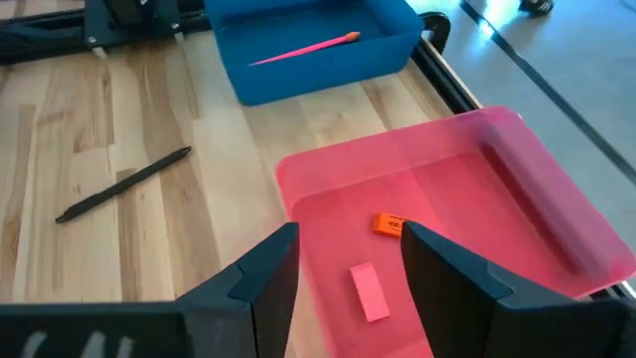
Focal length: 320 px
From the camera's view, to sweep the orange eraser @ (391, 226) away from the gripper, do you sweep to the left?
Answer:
no
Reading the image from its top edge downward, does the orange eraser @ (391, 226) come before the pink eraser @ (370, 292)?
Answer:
yes
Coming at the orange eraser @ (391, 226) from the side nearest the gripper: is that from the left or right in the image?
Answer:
left
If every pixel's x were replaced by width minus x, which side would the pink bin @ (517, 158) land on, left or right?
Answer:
left
